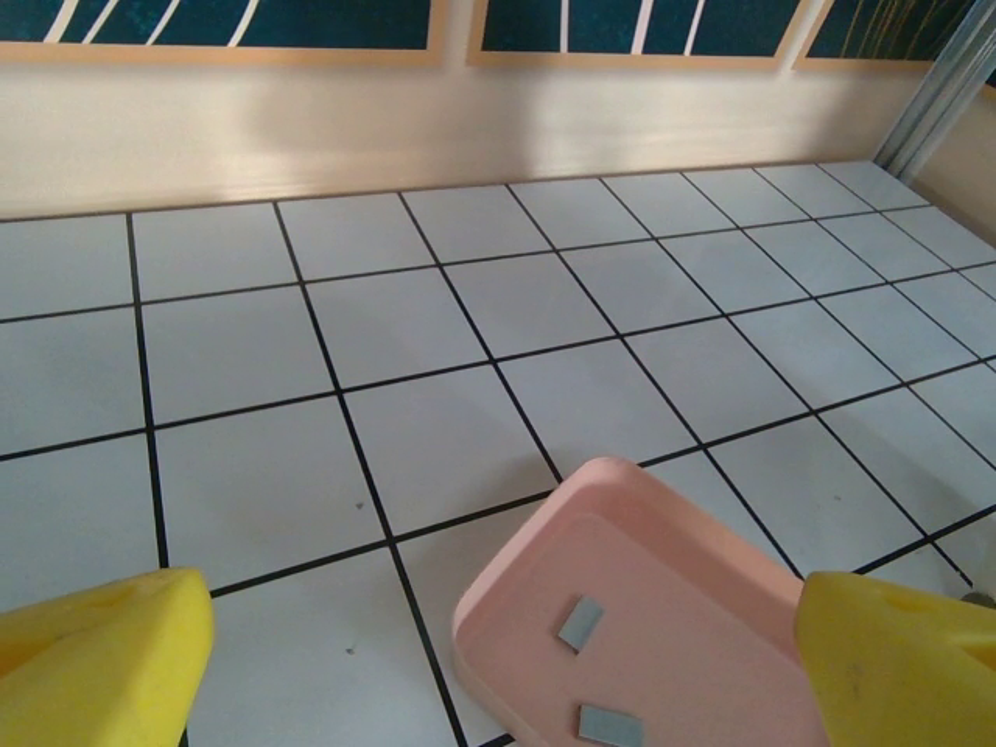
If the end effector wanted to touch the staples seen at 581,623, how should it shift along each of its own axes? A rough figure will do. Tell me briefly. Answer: 38 mm right, 159 mm down and 138 mm forward from the fingertips.
